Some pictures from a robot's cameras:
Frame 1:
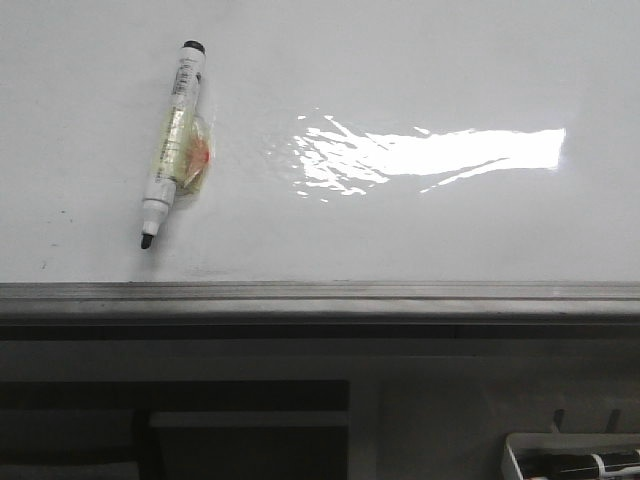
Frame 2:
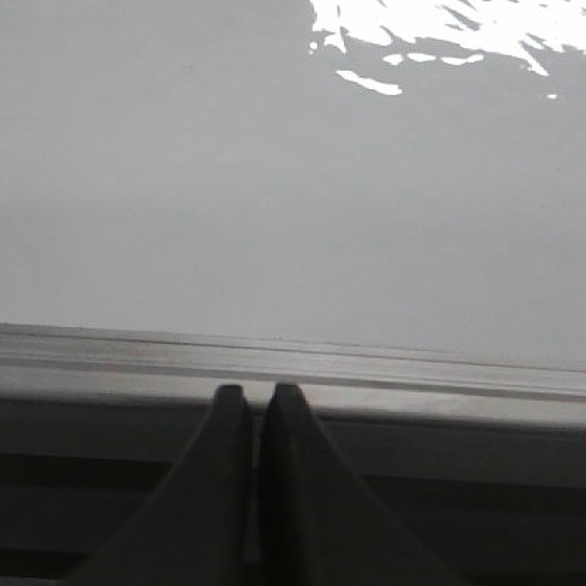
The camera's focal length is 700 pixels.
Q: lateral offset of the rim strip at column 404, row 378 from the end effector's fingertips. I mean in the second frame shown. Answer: 3.9 cm right.
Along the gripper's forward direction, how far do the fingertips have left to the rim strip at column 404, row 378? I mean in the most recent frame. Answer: Roughly 6.2 cm.
